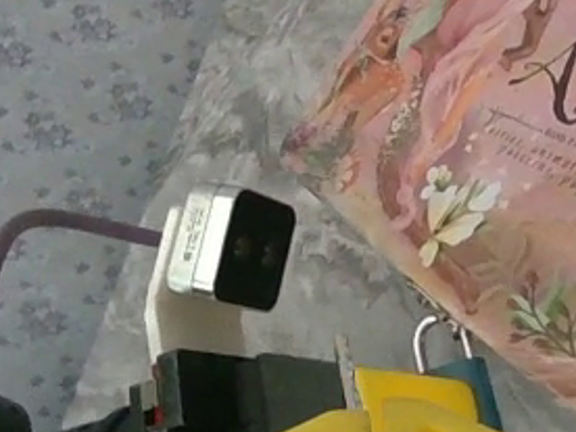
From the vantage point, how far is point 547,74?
250mm

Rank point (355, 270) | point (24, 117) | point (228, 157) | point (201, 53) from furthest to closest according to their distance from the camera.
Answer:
1. point (201, 53)
2. point (24, 117)
3. point (228, 157)
4. point (355, 270)

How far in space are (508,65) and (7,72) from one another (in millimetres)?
617

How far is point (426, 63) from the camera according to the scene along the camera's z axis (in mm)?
308

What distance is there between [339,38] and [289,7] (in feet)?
0.37

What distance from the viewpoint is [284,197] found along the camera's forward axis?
0.57 m

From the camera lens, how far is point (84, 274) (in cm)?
83.1

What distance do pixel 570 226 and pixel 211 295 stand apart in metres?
0.12

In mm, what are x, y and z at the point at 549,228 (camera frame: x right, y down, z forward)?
(76, 4, 231)

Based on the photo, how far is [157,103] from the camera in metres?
0.85

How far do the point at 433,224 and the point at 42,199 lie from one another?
603 mm

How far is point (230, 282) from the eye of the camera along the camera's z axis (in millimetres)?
283

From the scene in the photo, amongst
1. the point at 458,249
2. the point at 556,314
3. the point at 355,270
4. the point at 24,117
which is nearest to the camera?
the point at 556,314

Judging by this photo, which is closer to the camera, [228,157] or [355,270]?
[355,270]

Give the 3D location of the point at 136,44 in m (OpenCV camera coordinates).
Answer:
(-0.152, -0.174, 0.830)

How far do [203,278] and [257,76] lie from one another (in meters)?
0.42

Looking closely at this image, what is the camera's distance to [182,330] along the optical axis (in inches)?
11.15

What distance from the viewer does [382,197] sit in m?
0.30

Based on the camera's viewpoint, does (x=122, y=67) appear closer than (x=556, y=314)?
No

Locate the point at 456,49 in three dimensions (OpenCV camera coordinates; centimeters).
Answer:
(6.2, -6.2, 29.5)

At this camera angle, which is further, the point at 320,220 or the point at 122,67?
the point at 122,67

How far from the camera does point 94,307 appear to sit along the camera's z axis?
84.0cm

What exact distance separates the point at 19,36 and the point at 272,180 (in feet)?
1.12
